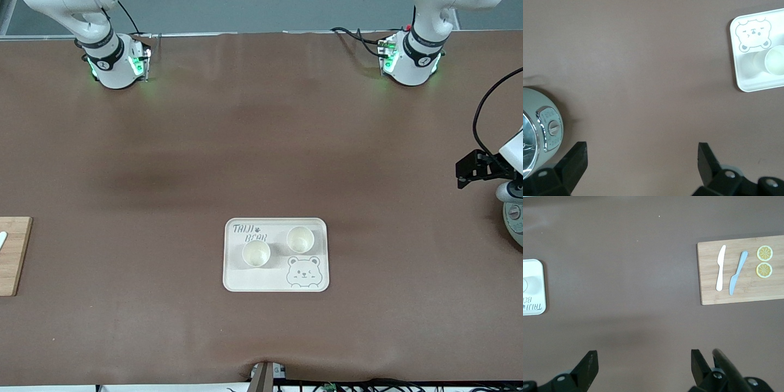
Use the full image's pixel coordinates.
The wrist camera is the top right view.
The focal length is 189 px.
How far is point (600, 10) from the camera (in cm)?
55.5
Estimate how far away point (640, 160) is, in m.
0.600
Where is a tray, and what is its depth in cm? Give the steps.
Location: (746, 78)
Opposite edges: (766, 11), (779, 86)
Size in pixels = √((779 − 766)² + (86 − 11)²) = 76 px
True size ≈ 22.3 cm
Distance = focal length × true size / size in pixels = 189 × 22.3 / 76 = 55.5 cm
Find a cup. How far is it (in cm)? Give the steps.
Location: (777, 60)
Opposite edges: (770, 48), (779, 75)
Size in pixels = √((779 − 770)² + (75 − 48)²) = 28 px
True size ≈ 7.2 cm
Distance = focal length × true size / size in pixels = 189 × 7.2 / 28 = 48.6 cm
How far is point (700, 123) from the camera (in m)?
0.580
